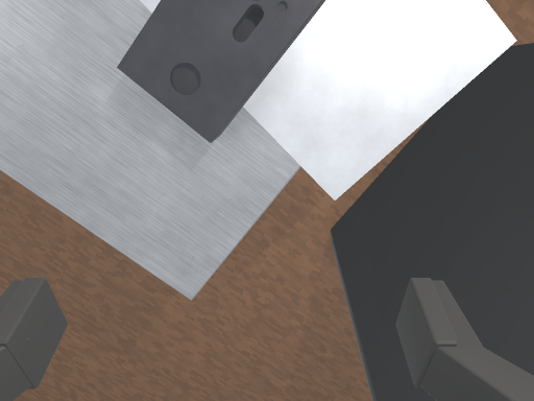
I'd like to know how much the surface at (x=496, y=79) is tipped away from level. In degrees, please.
~90°.

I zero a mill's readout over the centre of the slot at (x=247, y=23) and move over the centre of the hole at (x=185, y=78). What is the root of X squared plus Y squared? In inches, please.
~3in.

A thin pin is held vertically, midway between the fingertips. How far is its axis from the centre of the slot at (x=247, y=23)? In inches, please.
~4in.

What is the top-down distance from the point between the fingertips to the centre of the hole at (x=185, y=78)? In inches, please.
~4in.

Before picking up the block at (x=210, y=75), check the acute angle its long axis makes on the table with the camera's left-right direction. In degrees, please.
~51°.

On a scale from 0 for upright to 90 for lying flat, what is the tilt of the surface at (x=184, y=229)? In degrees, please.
~90°.

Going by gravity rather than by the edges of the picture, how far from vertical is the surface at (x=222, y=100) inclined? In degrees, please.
~90°.

